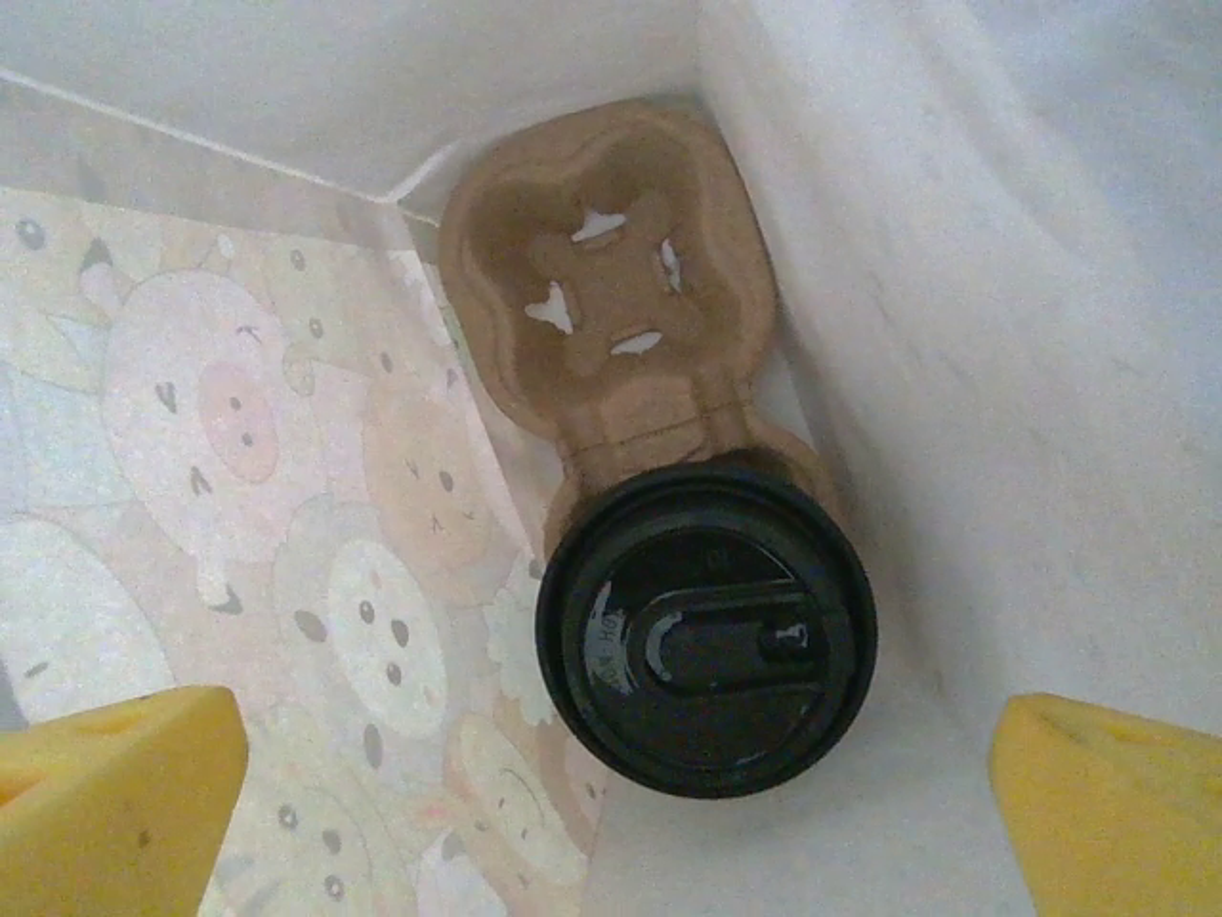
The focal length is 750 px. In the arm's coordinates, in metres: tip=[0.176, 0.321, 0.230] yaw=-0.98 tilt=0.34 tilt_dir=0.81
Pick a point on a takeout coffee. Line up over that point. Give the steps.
Takeout coffee: pixel (703, 633)
Where the gripper would land: (645, 545)
Gap right in the image ~ 0.014 m
Gap up in the image ~ -0.022 m
Image right, in the arm's axes = (cos(yaw), sin(yaw)) = (cos(-0.98), sin(-0.98)) = (0.557, -0.830)
Image up, in the arm's axes = (-sin(yaw), cos(yaw)) = (0.830, 0.557)
Move = gap right * image right + gap up * image up = 0.014 * (0.557, -0.830) + (-0.022) * (0.830, 0.557) = (-0.010, -0.024) m
Goal = tip + move = (0.176, 0.321) + (-0.010, -0.024) = (0.166, 0.297) m
Length of the move = sqrt((-0.010)**2 + (-0.024)**2) = 0.026 m
Lined up to begin with (within 0.02 m)? 0.026 >= 0.02, so no
